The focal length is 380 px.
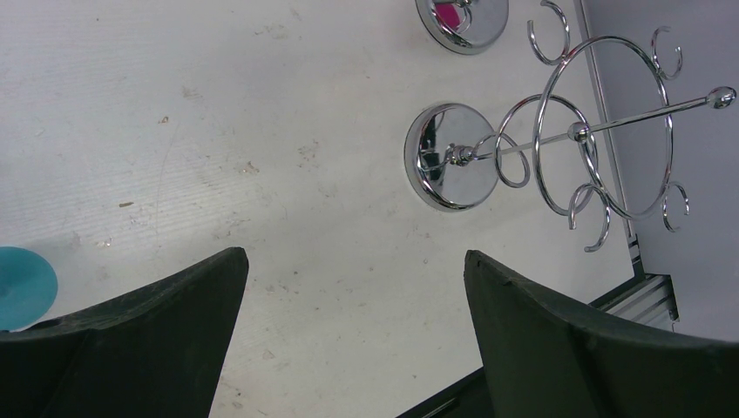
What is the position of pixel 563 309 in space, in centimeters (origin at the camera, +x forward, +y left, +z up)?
(8.6, -4.5, -2.2)

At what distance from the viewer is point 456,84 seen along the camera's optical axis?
1.722 feet

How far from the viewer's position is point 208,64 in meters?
0.398

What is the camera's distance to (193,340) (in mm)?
105

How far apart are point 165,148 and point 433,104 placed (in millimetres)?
332

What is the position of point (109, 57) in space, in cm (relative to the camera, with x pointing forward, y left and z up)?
(36.3, 25.2, 15.2)

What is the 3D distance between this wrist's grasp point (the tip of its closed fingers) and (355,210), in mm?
314

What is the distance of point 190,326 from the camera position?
0.103 metres

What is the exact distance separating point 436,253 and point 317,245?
0.165 metres

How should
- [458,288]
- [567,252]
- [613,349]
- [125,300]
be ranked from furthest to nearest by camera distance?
[567,252] → [458,288] → [125,300] → [613,349]

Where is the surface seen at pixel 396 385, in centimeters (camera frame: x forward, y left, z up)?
(48.1, -3.7, -22.0)

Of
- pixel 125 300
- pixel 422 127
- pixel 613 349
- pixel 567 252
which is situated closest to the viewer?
pixel 613 349

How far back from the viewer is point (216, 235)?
40.0 centimetres

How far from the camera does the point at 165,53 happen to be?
382 mm

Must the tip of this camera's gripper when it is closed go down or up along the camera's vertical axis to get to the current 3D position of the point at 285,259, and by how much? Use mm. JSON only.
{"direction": "down", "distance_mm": 35}

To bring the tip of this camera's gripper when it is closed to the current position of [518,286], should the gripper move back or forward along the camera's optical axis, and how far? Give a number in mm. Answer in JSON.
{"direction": "back", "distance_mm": 49}

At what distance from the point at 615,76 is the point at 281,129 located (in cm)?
59.0

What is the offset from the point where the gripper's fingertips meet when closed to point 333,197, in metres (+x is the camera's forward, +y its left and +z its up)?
(0.302, 0.036, 0.037)

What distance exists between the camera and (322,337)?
44.4 cm

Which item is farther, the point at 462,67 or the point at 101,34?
the point at 462,67

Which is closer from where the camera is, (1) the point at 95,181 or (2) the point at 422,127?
(1) the point at 95,181

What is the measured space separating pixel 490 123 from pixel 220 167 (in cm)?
37.4

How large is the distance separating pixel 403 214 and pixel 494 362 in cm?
37.8

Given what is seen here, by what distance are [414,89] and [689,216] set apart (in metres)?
0.536

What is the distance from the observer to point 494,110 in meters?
0.551

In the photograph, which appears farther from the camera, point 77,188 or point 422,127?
point 422,127

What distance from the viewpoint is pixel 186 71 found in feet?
1.279
